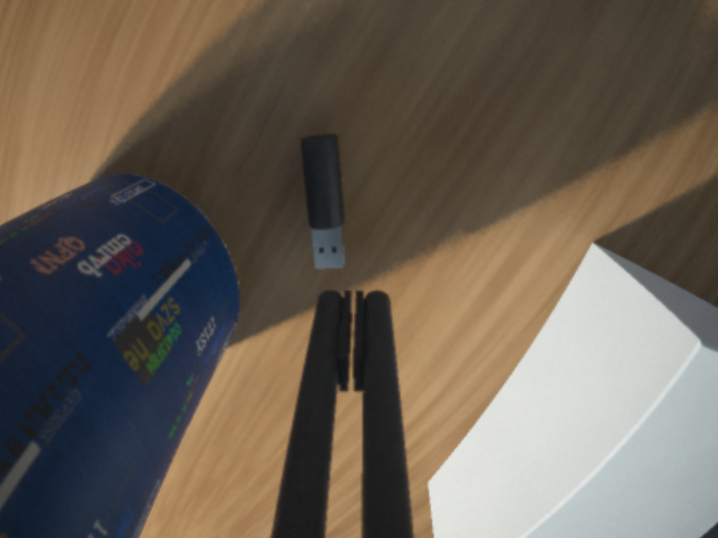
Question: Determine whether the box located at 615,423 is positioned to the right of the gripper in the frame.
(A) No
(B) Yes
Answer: B

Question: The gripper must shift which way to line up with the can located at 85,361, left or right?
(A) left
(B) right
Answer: A

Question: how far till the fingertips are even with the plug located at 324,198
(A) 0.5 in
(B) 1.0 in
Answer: A

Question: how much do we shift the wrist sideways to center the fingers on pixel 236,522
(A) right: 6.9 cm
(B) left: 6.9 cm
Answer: B

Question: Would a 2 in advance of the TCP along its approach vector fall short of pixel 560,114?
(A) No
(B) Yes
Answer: A

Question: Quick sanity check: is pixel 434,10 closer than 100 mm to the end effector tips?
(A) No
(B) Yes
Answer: B

